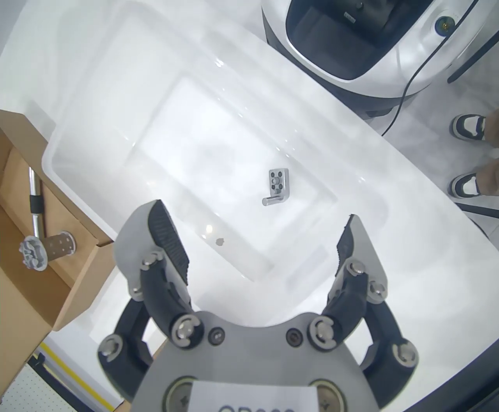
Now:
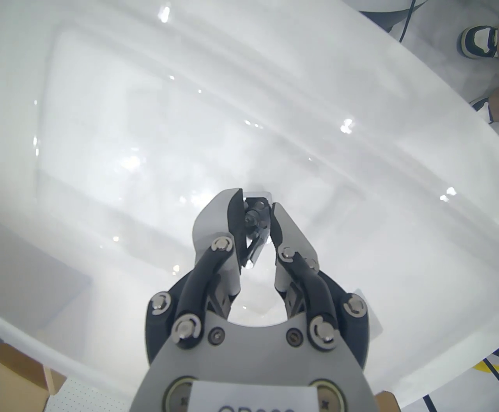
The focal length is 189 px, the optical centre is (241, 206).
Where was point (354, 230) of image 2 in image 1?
[329, 223]
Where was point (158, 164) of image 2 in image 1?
[215, 159]
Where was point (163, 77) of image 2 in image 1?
[232, 114]
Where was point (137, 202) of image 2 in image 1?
[194, 180]
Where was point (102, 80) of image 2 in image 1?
[198, 108]
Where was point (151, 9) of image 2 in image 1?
[235, 80]
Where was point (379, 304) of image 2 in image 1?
hidden
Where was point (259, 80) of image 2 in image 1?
[282, 124]
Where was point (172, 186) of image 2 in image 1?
[219, 174]
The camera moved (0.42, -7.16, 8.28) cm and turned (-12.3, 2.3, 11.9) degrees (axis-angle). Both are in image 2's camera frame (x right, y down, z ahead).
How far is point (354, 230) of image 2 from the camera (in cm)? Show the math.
Same point in image 1: (329, 223)
Lens distortion: small
Corrected for the turn = (329, 223) rotated by (12.3, -2.3, -11.9) degrees = (318, 165)
Shift in y = 165 - 230 = -65 px
Pixels from centre = 165 - 206 = -41 px
Depth = (focal length * move down - pixels from centre * move ahead) / shift = (189 * (-7.16) - (-41) * 8.28) / (-65) = (-1353.24 - (-339.48)) / (-65) = -1013.76 / (-65) = 15.6 cm
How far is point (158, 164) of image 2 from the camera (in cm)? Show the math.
Same point in image 1: (215, 159)
Lens distortion: small
Corrected for the turn = (215, 159) rotated by (12.3, -2.3, -11.9) degrees = (190, 121)
Shift in y = 121 - 164 = -43 px
Pixels from centre = 121 - 206 = -85 px
Depth = (focal length * move down - pixels from centre * move ahead) / shift = (189 * (-7.16) - (-85) * 8.28) / (-43) = (-1353.24 - (-703.8)) / (-43) = -649.44 / (-43) = 15.1 cm
